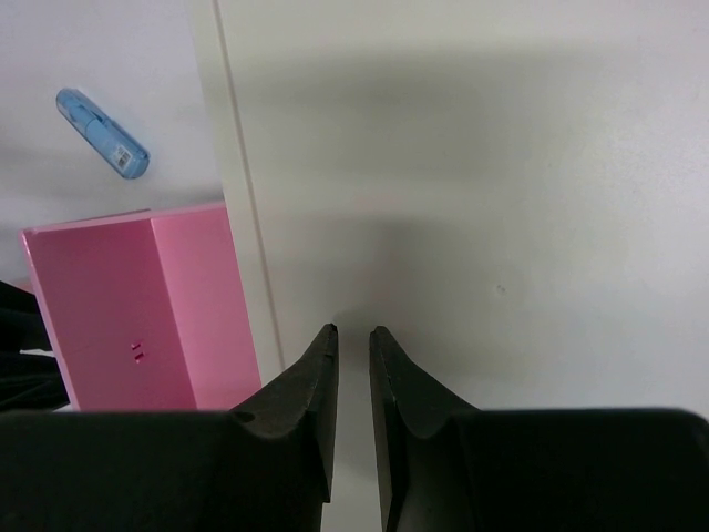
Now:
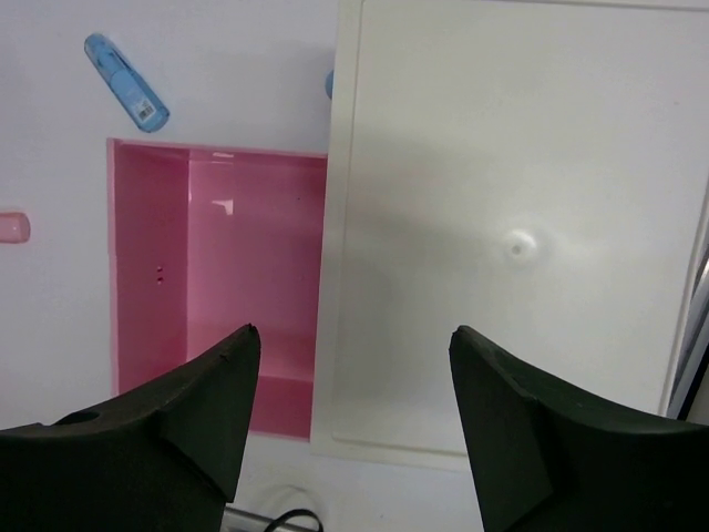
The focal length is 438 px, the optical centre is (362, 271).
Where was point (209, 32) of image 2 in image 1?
[166, 55]
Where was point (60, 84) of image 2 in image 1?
[49, 149]
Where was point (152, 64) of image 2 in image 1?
[121, 106]
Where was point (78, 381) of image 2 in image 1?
hidden
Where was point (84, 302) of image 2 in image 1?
hidden
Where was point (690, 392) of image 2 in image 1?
out of view
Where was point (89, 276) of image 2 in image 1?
hidden
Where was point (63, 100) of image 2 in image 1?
[55, 164]
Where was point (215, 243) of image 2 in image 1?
[196, 301]
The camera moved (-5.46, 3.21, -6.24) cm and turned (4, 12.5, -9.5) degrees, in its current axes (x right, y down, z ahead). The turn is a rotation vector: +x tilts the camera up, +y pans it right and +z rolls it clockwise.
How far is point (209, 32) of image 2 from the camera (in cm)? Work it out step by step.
In image 1: (166, 55)
Lens distortion: small
With the camera's turn undone = (166, 55) rotated by (-4, -12.5, 9.5) degrees = (89, 29)
Shift in x = 89 - 209 = -120 px
Pixels from centre = 89 - 362 = -273 px
Depth = (focal length × move right - pixels from centre × move ahead) / shift = (438 × (-5.46) - (-273) × (-6.24)) / (-120) = (-2391.48 - 1703.52) / (-120) = -4095 / (-120) = 34.1 cm
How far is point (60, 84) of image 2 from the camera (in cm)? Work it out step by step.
In image 1: (49, 149)
Lens distortion: small
With the camera's turn undone = (49, 149) rotated by (-4, -12.5, 9.5) degrees = (-85, 93)
Shift in x = -85 - 60 = -145 px
Pixels from centre = -85 - 362 = -447 px
Depth = (focal length × move right - pixels from centre × move ahead) / shift = (438 × (-5.46) - (-447) × (-6.24)) / (-145) = (-2391.48 - 2789.28) / (-145) = -5180.76 / (-145) = 35.7 cm
